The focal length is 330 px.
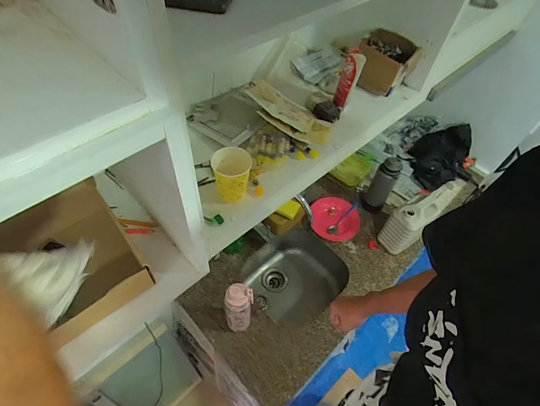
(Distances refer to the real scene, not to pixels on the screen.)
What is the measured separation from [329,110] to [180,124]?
531 mm

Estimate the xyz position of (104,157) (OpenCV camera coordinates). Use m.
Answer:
(-0.152, -0.042, 0.301)

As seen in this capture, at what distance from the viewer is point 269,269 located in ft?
5.084

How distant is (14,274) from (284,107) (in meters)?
0.614

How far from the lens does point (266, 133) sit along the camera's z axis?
70.4 cm

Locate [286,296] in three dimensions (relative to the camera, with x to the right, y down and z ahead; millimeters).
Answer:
(76, 429, 1508)

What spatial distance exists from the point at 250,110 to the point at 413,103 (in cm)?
50.0

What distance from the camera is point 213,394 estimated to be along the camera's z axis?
6.135 feet

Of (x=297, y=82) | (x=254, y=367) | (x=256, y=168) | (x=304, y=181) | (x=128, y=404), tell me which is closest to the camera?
(x=256, y=168)

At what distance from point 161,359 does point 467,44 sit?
6.351 ft

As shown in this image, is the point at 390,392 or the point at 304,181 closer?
the point at 390,392

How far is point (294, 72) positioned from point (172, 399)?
70.60 inches

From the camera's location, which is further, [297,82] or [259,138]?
[297,82]

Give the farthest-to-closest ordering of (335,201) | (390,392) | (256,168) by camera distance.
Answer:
1. (335,201)
2. (256,168)
3. (390,392)

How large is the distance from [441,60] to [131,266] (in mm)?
939

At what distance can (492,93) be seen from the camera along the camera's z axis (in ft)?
5.089

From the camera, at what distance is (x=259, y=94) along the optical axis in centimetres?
73.2

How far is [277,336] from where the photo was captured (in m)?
1.143

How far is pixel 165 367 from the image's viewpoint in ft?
5.834

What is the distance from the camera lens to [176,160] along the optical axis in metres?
0.362

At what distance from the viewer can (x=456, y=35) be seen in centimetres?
85.9

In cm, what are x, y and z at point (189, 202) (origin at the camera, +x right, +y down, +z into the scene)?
(-10.7, -0.1, 43.8)

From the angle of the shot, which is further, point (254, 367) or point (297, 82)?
point (254, 367)
